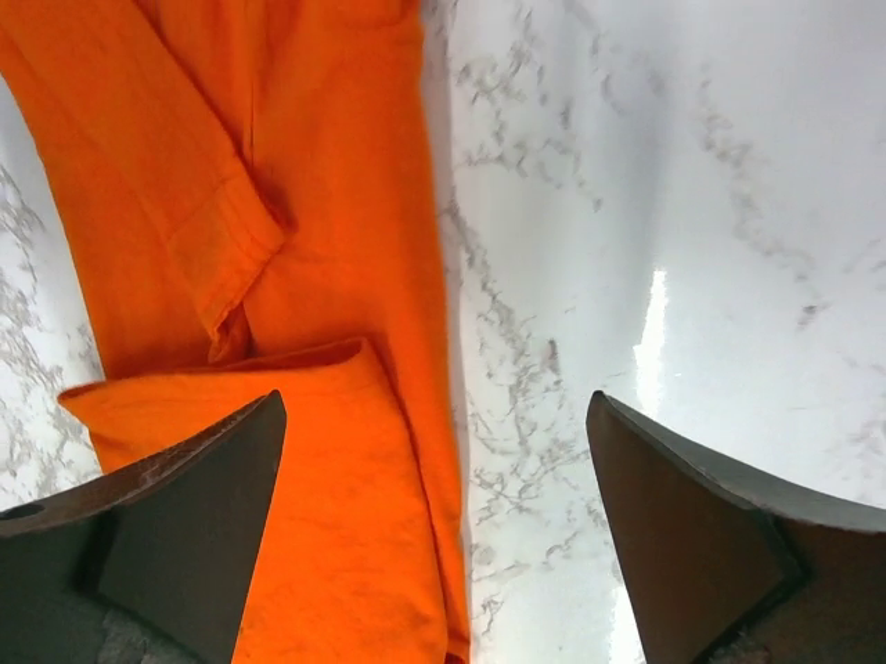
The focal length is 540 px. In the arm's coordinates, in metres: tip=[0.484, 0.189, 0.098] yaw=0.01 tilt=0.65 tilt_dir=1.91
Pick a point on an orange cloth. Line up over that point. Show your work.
Orange cloth: pixel (231, 145)
Going straight down, the gripper lands at: (480, 334)
Error right in the picture: about -0.095 m
Error up in the picture: about 0.076 m
Picture right, in the arm's axes = (cos(yaw), sin(yaw)) = (cos(0.01), sin(0.01)) = (1.000, 0.010)
Picture up, in the arm's axes = (-sin(yaw), cos(yaw)) = (-0.010, 1.000)
Move = error right * picture right + error up * picture up = -0.095 * (1.000, 0.010) + 0.076 * (-0.010, 1.000) = (-0.096, 0.075) m
Goal = tip + move = (0.484, 0.189) + (-0.096, 0.075) = (0.388, 0.264) m
Distance to move = sqrt((-0.096)^2 + 0.075^2) = 0.122 m
Lined up before moving (within 0.02 m)? 0.122 >= 0.02, so no
